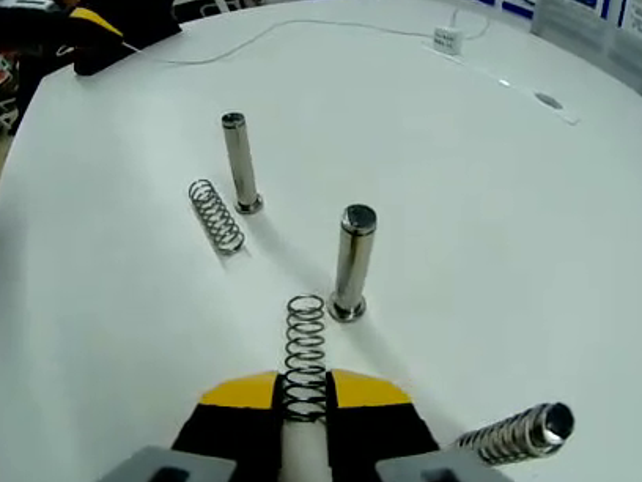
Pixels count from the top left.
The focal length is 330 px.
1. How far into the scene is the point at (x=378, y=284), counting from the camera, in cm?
15
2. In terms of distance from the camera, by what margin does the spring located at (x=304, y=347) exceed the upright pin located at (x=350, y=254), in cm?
2
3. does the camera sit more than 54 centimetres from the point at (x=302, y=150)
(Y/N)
N
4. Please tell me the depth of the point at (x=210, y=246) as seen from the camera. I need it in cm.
17
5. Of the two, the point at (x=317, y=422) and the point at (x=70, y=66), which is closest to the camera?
point at (x=317, y=422)
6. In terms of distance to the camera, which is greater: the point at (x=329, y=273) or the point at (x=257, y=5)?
point at (x=257, y=5)
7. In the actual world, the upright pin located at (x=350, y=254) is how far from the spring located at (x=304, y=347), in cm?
5
